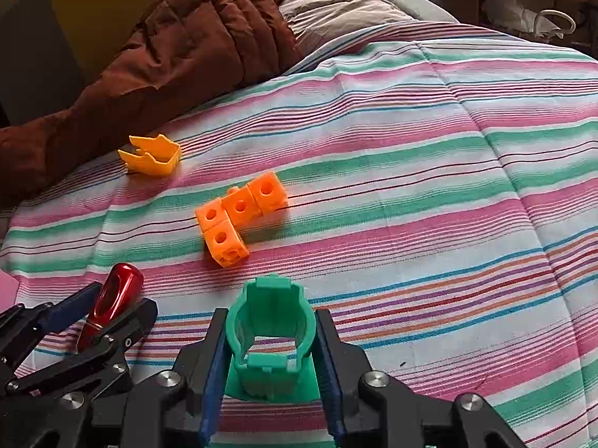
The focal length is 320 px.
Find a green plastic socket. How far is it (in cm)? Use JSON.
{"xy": [265, 377], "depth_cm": 9.4}
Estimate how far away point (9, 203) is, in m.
0.36
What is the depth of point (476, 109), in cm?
21.8
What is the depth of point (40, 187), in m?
0.33
